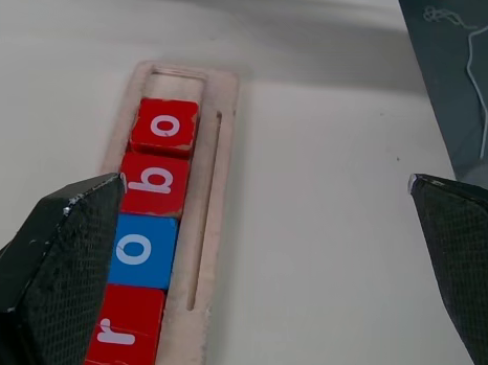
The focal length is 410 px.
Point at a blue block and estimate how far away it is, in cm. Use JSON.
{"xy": [143, 247], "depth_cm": 17.5}
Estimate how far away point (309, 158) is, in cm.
21.8
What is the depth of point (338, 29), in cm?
27.9
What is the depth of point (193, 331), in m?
0.162
